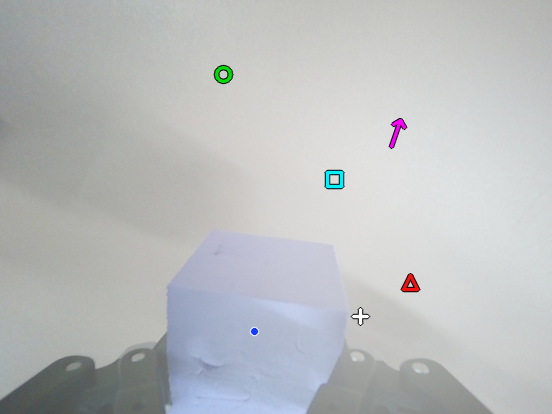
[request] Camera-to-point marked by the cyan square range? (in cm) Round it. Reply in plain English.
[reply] Around 25 centimetres.
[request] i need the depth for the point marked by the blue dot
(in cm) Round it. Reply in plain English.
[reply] Approximately 11 centimetres.
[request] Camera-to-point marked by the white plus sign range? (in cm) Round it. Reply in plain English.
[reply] Looks like 29 centimetres.
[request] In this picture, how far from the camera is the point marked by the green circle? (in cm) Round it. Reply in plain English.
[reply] It's 23 centimetres away.
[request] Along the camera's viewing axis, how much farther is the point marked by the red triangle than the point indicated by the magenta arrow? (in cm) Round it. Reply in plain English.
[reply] The point marked by the red triangle is farther by 4 centimetres.
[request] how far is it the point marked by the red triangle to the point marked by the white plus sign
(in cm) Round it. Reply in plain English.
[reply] Around 5 centimetres.
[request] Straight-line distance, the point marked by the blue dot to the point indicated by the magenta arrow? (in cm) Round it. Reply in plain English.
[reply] About 19 centimetres apart.
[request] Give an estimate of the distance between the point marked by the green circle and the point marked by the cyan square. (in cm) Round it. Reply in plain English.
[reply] Roughly 11 centimetres.
